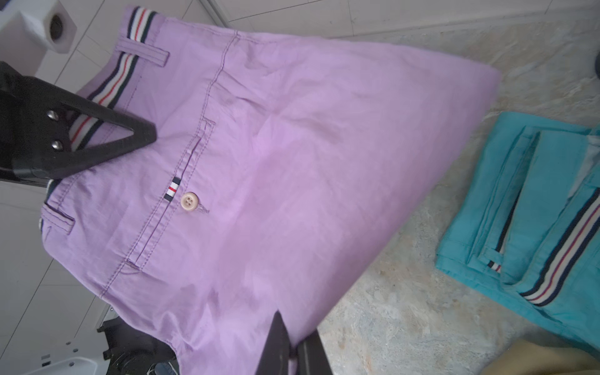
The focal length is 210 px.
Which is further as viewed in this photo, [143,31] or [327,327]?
[327,327]

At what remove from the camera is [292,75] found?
17.2 cm

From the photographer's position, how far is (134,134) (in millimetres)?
194

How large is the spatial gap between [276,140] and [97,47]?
0.630 meters

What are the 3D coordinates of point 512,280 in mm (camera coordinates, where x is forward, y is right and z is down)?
(243, 253, 96)

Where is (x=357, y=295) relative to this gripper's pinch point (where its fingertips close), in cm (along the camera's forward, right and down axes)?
(24.8, 10.3, 10.7)

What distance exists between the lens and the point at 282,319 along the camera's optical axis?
82 mm

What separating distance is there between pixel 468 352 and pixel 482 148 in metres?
0.267

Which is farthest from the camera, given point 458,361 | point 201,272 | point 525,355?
point 458,361

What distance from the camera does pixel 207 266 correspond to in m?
0.182

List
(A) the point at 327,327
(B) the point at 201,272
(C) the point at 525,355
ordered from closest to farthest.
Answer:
(B) the point at 201,272 → (C) the point at 525,355 → (A) the point at 327,327

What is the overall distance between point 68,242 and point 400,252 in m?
0.401

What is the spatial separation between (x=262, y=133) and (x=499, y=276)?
329mm

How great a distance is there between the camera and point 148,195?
19.2 cm

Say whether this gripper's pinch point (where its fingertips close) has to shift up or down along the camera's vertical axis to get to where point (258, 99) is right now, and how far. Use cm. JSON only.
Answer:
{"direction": "up", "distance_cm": 12.6}

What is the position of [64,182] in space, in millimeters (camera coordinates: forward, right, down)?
(181, -198, -8)

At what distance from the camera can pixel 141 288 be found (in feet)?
0.593

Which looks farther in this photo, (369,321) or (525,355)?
(369,321)

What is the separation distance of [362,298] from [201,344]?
0.858 feet

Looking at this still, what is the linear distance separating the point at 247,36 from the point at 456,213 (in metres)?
0.350

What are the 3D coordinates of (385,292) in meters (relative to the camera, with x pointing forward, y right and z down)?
(0.327, 0.143, 0.146)

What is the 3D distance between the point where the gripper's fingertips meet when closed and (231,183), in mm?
126

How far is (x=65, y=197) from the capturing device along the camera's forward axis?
18.0 centimetres

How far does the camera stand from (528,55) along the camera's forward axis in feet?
1.096

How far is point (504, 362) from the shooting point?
0.236 meters

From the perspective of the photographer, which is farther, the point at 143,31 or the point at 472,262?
the point at 472,262

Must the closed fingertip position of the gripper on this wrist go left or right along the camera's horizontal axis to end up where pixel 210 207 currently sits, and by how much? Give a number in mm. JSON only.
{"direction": "left", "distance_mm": 78}
